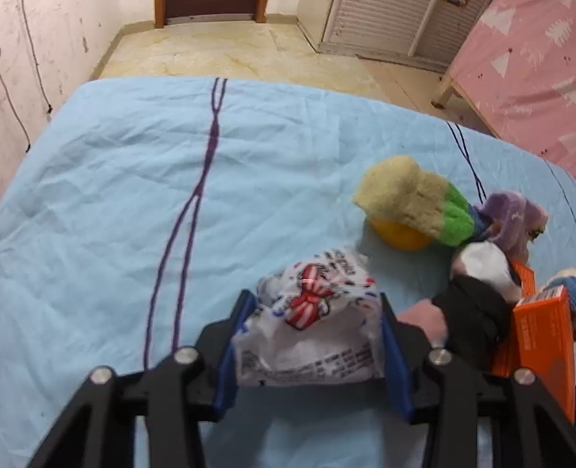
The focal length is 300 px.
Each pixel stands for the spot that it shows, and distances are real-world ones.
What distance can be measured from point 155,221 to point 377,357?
0.119 metres

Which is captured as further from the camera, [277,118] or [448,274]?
[277,118]

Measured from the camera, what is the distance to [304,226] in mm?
152

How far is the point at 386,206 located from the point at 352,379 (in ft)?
0.244

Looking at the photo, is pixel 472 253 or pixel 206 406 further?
pixel 472 253

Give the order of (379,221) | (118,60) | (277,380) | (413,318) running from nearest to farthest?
1. (277,380)
2. (413,318)
3. (379,221)
4. (118,60)

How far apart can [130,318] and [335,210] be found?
11.7cm

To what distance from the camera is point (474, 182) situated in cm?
19.6

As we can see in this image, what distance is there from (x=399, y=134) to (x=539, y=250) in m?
0.151

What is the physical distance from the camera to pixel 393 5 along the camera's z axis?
4.806 ft

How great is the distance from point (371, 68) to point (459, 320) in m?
2.116

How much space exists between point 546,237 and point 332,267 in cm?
22.0

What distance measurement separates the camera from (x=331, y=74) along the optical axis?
1.628 meters

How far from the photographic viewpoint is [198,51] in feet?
5.218

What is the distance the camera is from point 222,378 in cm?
7.4

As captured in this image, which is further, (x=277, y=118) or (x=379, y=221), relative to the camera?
(x=277, y=118)

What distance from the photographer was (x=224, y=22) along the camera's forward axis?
1879 millimetres

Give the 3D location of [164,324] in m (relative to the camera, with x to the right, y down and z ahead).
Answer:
(-0.053, 0.039, 0.115)

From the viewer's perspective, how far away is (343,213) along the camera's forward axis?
0.160 metres

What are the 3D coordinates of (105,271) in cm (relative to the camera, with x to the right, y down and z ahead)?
(-8.8, 1.8, 12.1)

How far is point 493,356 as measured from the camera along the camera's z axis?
0.108m

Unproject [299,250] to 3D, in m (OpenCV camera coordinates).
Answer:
(0.006, 0.008, 0.144)

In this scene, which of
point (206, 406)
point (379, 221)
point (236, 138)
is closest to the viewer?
point (206, 406)
